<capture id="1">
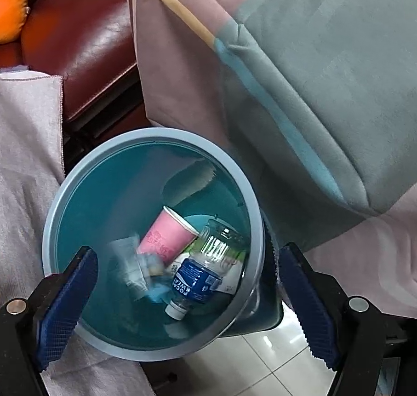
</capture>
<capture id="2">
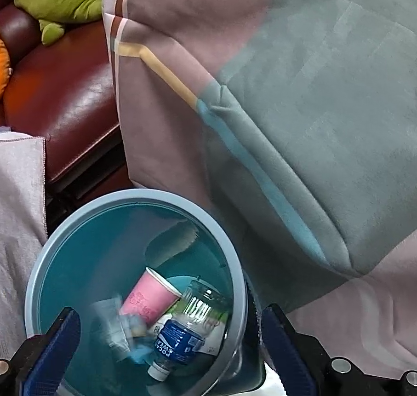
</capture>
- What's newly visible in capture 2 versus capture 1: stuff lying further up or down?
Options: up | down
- up
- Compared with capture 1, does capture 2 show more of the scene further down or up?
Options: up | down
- up
